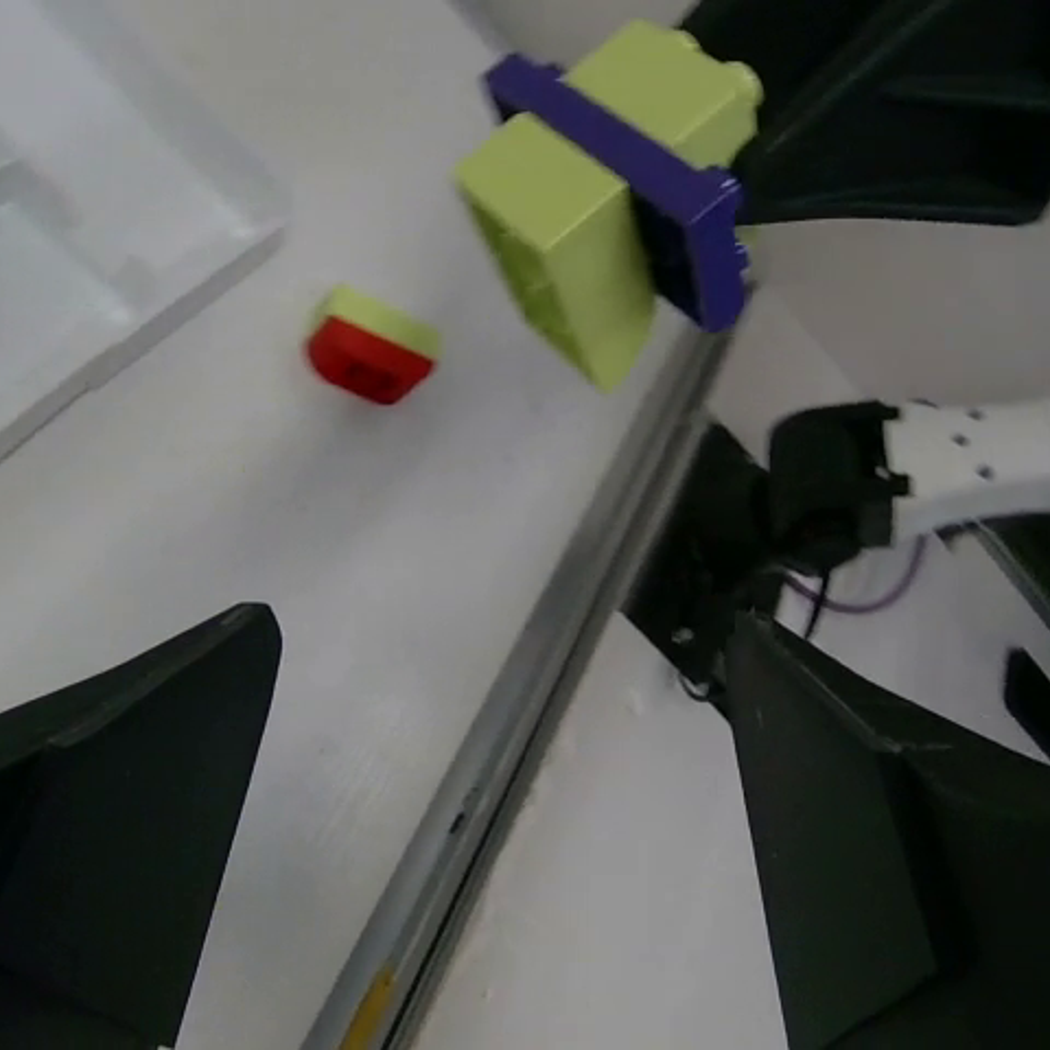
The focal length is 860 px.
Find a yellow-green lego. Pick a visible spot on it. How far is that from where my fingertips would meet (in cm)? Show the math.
Where the fingertips would meet: pixel (490, 629), depth ≈ 14.9 cm
Yellow-green lego: pixel (346, 305), depth ≈ 43.8 cm
Forward = object depth - fingertip depth = 43.8 - 14.9 = 28.9 cm
Right of the fingertips ≈ -8.5 cm
Down from the fingertips ≈ -13.3 cm
Distance = sqrt(forward^2 + right^2 + down^2) = sqrt(28.9^2 + (-8.5)^2 + (-13.3)^2) = 32.9 cm
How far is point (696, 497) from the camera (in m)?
0.586
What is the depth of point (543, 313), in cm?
17.5
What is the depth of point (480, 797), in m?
0.433
